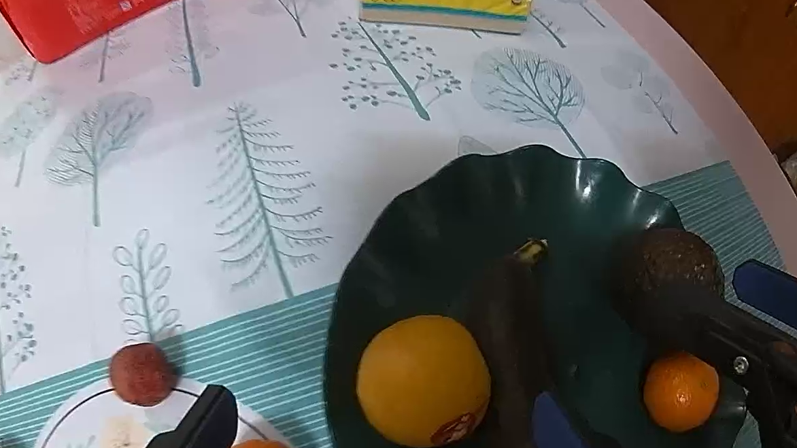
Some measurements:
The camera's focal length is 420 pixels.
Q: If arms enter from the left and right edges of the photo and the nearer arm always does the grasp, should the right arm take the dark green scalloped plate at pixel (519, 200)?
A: Yes
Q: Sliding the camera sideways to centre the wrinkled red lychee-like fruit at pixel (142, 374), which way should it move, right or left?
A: Left
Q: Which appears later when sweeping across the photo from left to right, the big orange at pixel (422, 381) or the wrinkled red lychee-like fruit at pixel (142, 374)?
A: The big orange
